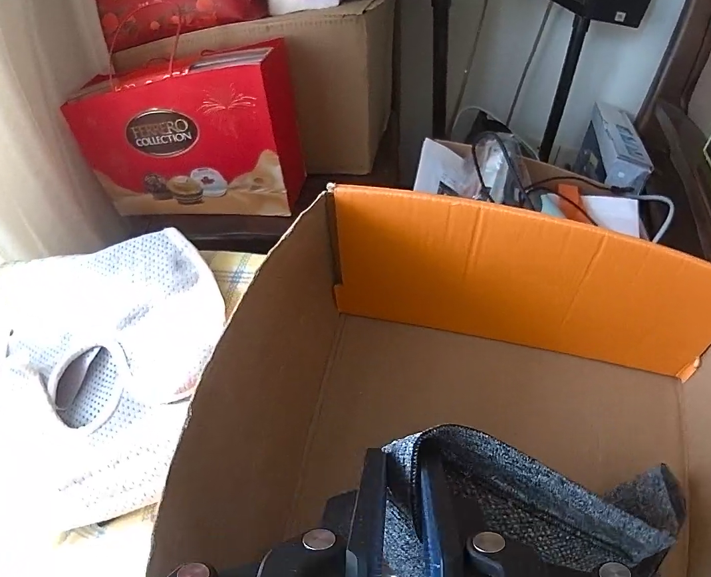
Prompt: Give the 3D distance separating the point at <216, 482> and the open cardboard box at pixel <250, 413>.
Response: Approx. 32 mm

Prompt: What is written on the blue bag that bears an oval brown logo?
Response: The bag is red, not blue; it reads "Ferrero Collection".

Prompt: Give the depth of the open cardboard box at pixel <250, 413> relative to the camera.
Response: Approx. 154 mm

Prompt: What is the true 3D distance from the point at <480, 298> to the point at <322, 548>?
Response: Approx. 163 mm

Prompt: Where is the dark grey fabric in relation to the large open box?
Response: The dark grey fabric is inside the large open box, held by the gripper.

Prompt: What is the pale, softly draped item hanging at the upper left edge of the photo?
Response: A curtain.

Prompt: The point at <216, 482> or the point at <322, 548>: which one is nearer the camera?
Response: The point at <322, 548>

